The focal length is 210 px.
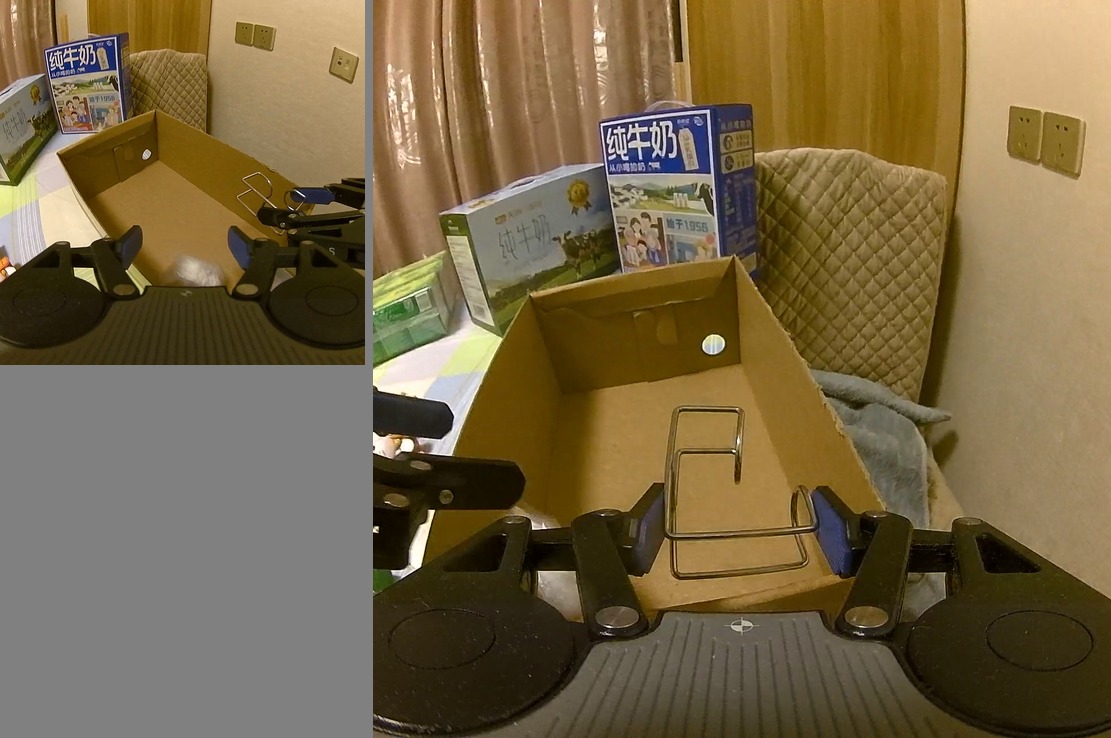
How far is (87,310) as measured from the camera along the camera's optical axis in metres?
0.05

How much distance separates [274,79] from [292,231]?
0.67m

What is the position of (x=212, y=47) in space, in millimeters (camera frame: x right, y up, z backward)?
(123, 573, -752)

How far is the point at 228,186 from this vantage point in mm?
353

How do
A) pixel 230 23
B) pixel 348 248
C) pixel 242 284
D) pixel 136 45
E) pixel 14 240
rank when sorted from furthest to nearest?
pixel 230 23, pixel 136 45, pixel 14 240, pixel 348 248, pixel 242 284

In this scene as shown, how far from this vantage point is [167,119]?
1.271ft

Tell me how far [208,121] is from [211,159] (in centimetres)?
68.9

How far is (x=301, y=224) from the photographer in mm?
142

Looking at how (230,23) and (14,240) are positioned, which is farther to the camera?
(230,23)

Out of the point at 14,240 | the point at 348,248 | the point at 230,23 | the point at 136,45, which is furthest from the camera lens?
the point at 230,23

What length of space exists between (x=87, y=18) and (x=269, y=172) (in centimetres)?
64.8

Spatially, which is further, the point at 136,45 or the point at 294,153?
the point at 294,153

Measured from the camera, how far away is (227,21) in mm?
625

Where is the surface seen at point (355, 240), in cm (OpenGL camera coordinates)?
(10.5, -3.6, -9.1)

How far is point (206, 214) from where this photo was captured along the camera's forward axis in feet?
1.25

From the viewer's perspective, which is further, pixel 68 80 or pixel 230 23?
pixel 230 23

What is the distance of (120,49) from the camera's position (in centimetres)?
41.3

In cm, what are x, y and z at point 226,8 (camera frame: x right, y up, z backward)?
(16.7, 67.9, -59.2)

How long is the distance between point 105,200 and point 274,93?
648 mm

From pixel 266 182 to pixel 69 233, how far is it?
34.4 cm

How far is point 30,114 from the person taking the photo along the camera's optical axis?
0.43 m

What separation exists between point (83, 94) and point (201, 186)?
0.40 meters

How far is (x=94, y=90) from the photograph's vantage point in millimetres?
481
